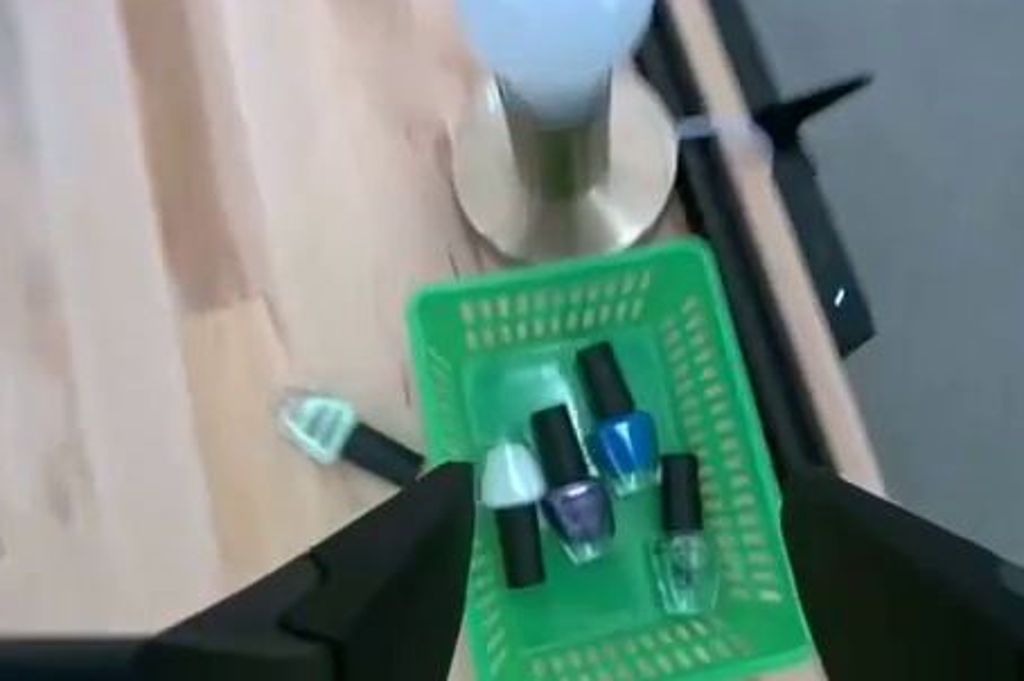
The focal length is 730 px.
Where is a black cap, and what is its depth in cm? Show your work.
Pixel: (612, 402)
Edge pixels: (592, 345), (616, 415)
Span in pixels = √((616 − 592)² + (415 − 345)²) = 74 px
Actual span ≈ 3.1 cm
Depth = focal length × actual span / span in pixels = 730 × 3.1 / 74 = 30.6 cm
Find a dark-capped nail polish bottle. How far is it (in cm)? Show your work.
Pixel: (576, 499)
Edge pixels: (534, 414), (599, 553)
Span in pixels = √((599 − 534)² + (553 − 414)²) = 153 px
Actual span ≈ 6.1 cm
Depth = focal length × actual span / span in pixels = 730 × 6.1 / 153 = 29.1 cm
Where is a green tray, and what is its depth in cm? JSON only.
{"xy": [583, 648], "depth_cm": 28.7}
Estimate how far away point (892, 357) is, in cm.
130.8
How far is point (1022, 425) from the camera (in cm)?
129.9
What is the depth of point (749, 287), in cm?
32.7
